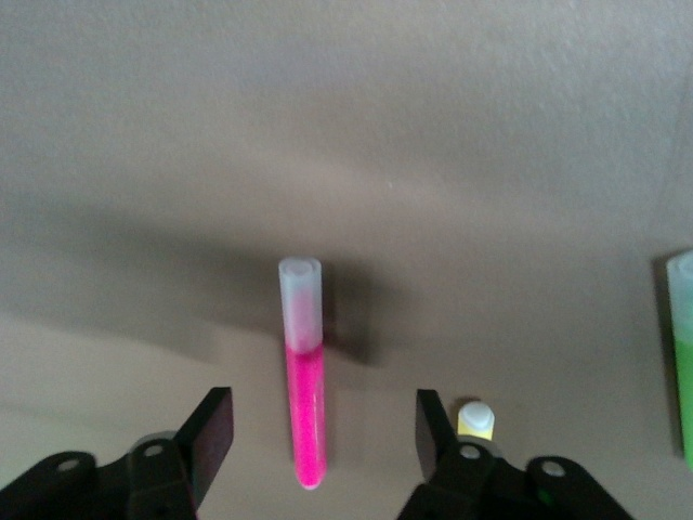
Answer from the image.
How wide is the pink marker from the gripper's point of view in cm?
1.6
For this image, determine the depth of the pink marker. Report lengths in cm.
17.4
